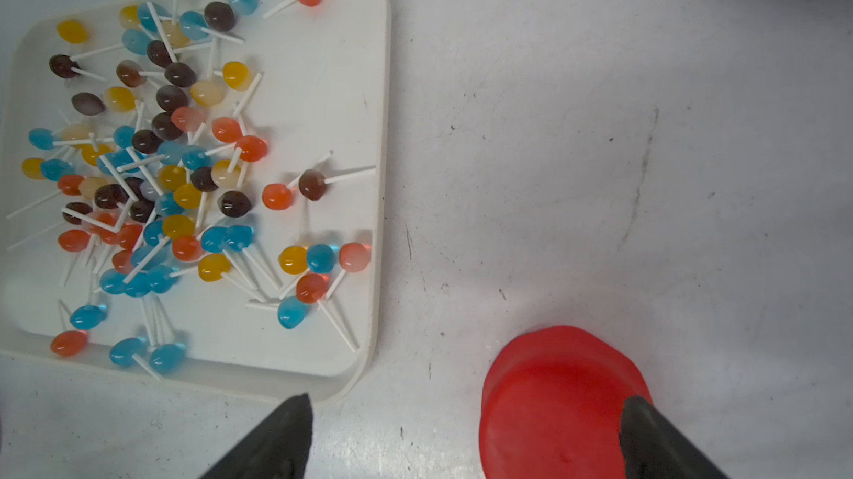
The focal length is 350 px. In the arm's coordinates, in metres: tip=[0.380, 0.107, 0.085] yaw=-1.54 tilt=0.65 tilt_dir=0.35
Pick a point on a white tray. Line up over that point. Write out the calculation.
White tray: pixel (320, 50)
Where the gripper would land: (495, 369)
Error right in the picture ~ -0.100 m
Error up in the picture ~ 0.151 m
Picture right, in the arm's axes = (cos(yaw), sin(yaw)) = (cos(-1.54), sin(-1.54)) = (0.031, -1.000)
Picture up, in the arm's axes = (-sin(yaw), cos(yaw)) = (1.000, 0.031)
Move = error right * picture right + error up * picture up = -0.100 * (0.031, -1.000) + 0.151 * (1.000, 0.031) = (0.148, 0.105) m
New position = tip + move = (0.380, 0.107) + (0.148, 0.105) = (0.528, 0.212) m
Distance to move = sqrt(0.148**2 + 0.105**2) = 0.181 m
Already lined up (within 0.02 m)? 0.181 >= 0.02, so no
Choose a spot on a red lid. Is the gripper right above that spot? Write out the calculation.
Red lid: pixel (560, 381)
Where the gripper would land: (495, 369)
Error right in the picture ~ 0.026 m
Error up in the picture ~ 0.000 m
Picture right, in the arm's axes = (cos(yaw), sin(yaw)) = (cos(-1.54), sin(-1.54)) = (0.031, -1.000)
Picture up, in the arm's axes = (-sin(yaw), cos(yaw)) = (1.000, 0.031)
Move = error right * picture right + error up * picture up = 0.026 * (0.031, -1.000) + 0.000 * (1.000, 0.031) = (0.001, -0.026) m
New position = tip + move = (0.380, 0.107) + (0.001, -0.026) = (0.381, 0.081) m
Distance to move = sqrt(0.001**2 + (-0.026)**2) = 0.026 m
Lined up (within 0.02 m)? 0.026 >= 0.02, so no
